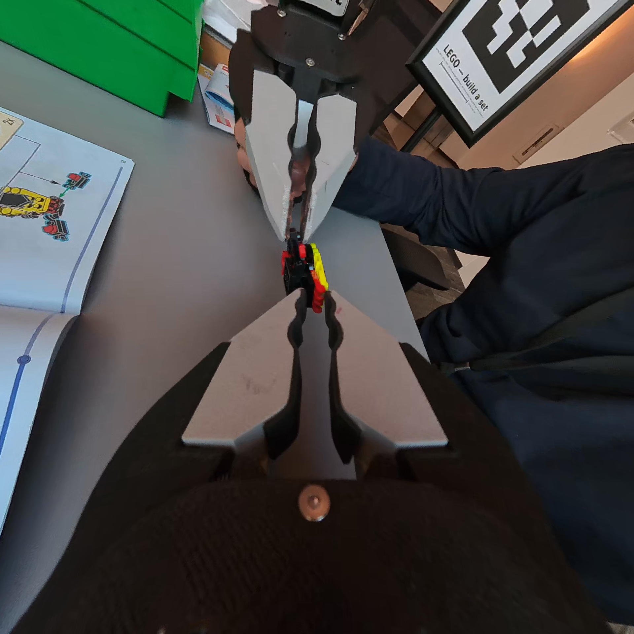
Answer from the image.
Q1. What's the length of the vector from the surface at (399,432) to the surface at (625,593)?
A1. around 29.2 centimetres

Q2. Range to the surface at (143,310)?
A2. around 14.7 centimetres

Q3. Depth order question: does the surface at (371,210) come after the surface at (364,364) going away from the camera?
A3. yes

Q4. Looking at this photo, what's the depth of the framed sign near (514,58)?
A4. around 52.3 centimetres

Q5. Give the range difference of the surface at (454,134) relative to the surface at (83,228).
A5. around 463.5 centimetres

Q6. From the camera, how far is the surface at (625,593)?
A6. around 19.1 centimetres

